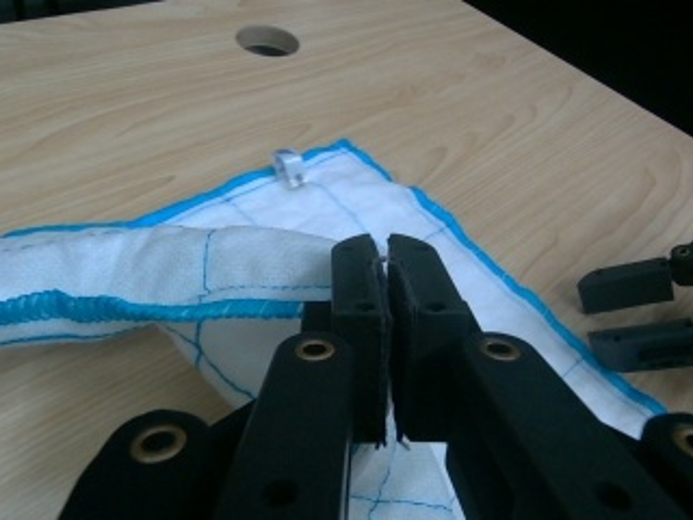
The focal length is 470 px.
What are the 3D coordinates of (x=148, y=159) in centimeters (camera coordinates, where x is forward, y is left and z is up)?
(25.9, 11.1, 5.6)

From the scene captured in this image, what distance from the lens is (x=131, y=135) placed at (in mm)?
269

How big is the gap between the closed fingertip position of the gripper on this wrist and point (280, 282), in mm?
29

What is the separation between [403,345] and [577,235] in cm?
24.7

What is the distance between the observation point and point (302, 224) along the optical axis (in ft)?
0.78

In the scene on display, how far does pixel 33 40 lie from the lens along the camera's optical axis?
0.31m

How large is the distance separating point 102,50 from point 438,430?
34.6 cm

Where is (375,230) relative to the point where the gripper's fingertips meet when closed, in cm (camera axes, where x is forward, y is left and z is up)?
(13.8, -0.8, 2.3)

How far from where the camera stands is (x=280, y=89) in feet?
1.07

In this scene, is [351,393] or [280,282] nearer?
[351,393]

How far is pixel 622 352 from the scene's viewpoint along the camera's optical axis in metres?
0.21

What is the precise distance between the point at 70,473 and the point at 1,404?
0.04 m

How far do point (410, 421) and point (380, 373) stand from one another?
11 millimetres

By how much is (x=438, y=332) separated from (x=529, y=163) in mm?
286

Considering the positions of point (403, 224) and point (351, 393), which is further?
point (403, 224)

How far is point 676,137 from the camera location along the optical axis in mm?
397

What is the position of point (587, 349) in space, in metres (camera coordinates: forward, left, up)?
(0.233, -0.118, -0.044)

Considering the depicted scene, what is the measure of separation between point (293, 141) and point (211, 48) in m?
0.12

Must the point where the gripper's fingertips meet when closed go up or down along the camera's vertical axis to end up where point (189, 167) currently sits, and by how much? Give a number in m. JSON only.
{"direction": "up", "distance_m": 0.059}

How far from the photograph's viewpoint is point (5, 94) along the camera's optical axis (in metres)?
0.27

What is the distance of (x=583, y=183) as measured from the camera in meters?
0.33

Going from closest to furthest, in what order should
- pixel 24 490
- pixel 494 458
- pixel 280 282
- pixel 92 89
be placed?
pixel 494 458, pixel 280 282, pixel 24 490, pixel 92 89

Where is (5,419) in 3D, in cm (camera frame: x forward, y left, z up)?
(16.3, 12.2, -5.7)

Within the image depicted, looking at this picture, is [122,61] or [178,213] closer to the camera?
[178,213]

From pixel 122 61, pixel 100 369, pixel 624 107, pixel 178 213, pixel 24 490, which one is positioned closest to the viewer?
pixel 24 490

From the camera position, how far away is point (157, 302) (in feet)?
0.41

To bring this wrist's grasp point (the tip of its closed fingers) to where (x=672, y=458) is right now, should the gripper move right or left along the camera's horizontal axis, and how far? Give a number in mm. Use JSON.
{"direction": "right", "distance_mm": 31}
